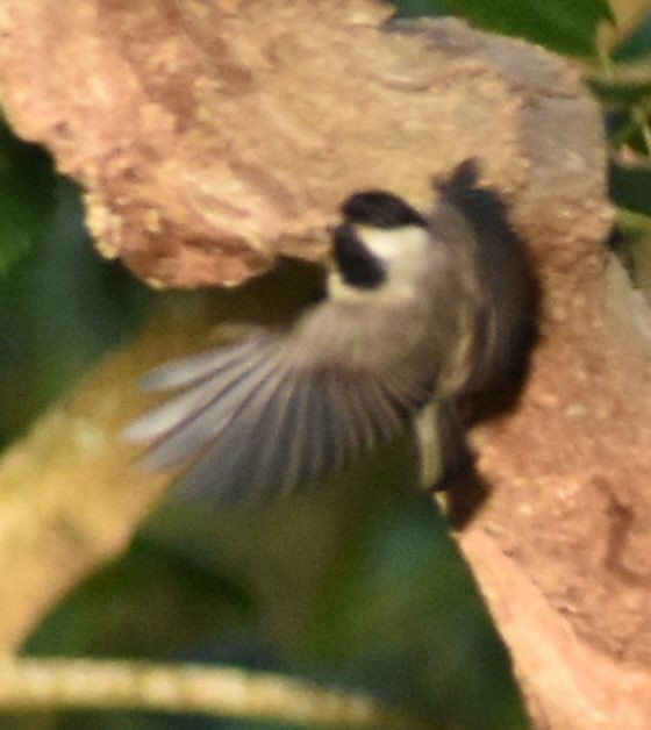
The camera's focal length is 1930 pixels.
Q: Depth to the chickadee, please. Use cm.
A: 40.3
